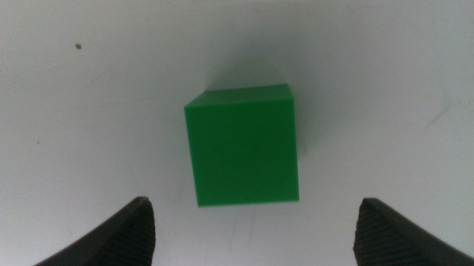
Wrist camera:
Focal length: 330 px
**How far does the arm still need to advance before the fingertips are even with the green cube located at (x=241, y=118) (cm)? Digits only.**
3.4

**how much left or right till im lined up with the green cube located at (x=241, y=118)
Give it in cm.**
left by 0.5

